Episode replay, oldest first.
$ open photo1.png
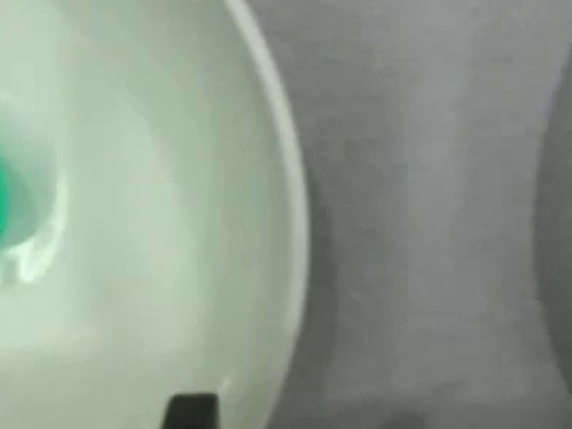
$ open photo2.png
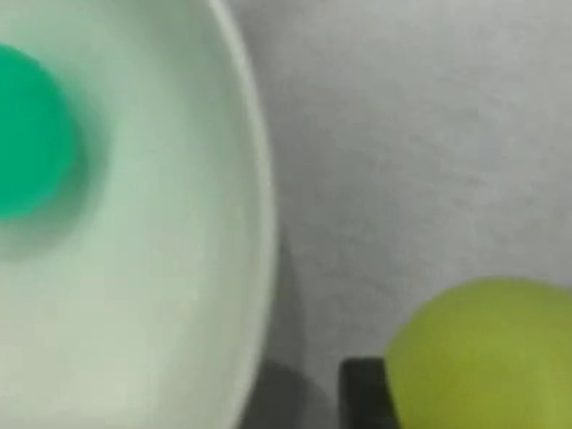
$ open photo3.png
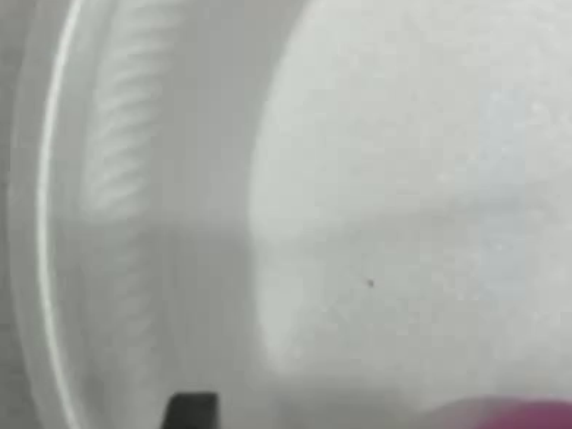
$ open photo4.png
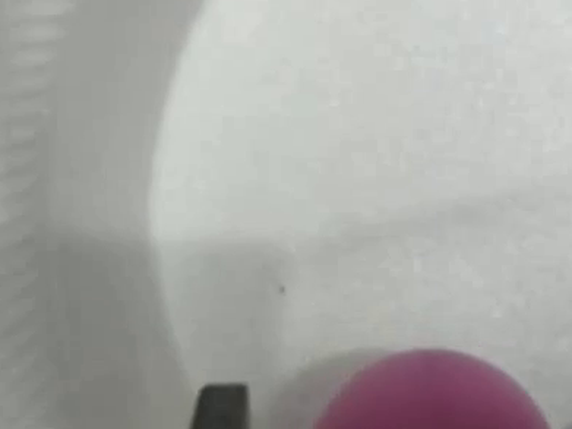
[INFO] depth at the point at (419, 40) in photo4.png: 18.4 cm
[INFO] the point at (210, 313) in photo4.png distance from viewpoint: 18.8 cm
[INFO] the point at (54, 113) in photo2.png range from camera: 25.0 cm
